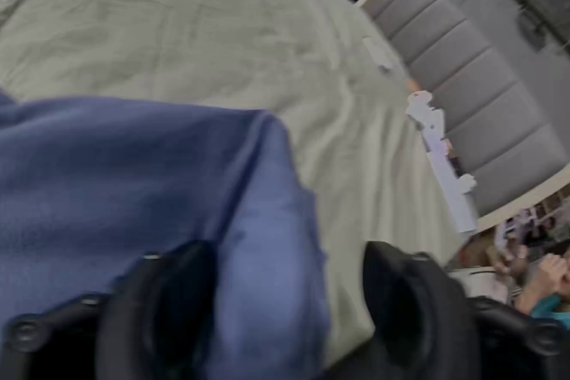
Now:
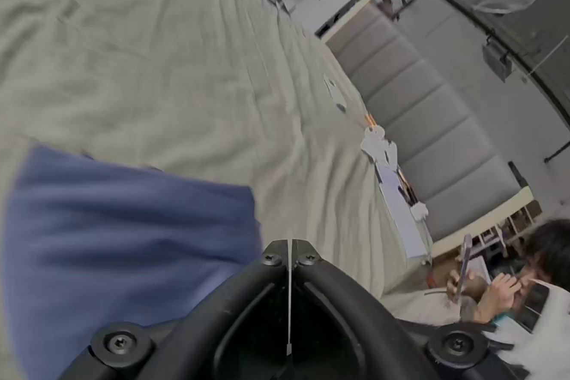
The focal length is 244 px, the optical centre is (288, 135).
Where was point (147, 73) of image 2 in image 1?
[170, 22]
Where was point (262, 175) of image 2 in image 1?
[312, 135]
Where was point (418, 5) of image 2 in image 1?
out of view
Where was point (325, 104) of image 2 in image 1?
[368, 66]
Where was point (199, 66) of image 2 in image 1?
[232, 17]
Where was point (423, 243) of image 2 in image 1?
[471, 217]
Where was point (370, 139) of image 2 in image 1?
[416, 105]
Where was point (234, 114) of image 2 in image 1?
[274, 67]
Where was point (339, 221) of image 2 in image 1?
[395, 191]
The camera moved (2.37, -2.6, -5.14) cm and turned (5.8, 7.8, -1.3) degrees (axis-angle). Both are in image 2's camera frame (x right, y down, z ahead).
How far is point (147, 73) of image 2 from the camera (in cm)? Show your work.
Same point in image 1: (170, 22)
Lens distortion: too large to triangulate
Depth ~ 27.6 cm
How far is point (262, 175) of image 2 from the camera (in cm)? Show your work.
Same point in image 1: (312, 135)
Lens distortion: small
With the camera's turn undone = (312, 135) rotated by (-5.8, -7.8, 1.3) degrees = (278, 160)
Parallax in x = 278 - 262 = 16 px
Pixels from centre = 278 - 288 = -10 px
Depth = (focal length * move right - pixels from centre * move ahead) / parallax = (244 * 2.37 - (-10) * (-5.14)) / 16 = (578.28 - 51.4) / 16 = 526.88 / 16 = 32.9 cm
